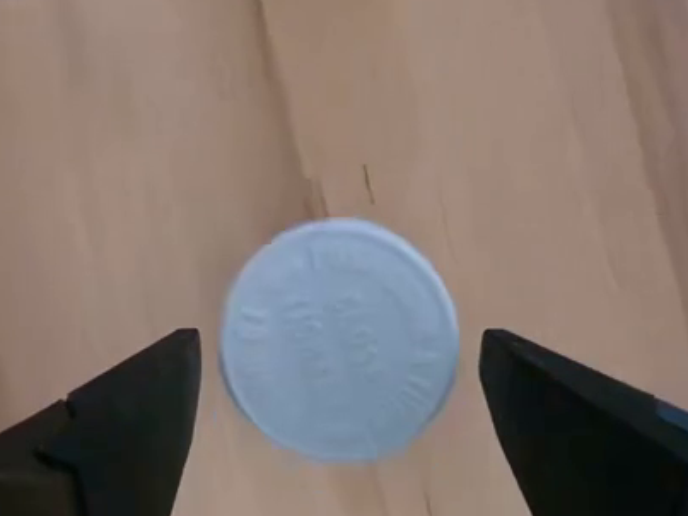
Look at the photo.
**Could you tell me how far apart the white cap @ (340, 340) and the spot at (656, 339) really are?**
0.137 m

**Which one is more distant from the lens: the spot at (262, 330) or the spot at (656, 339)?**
the spot at (656, 339)

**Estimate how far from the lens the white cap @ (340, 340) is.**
0.103 m

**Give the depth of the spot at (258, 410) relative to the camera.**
0.103 m

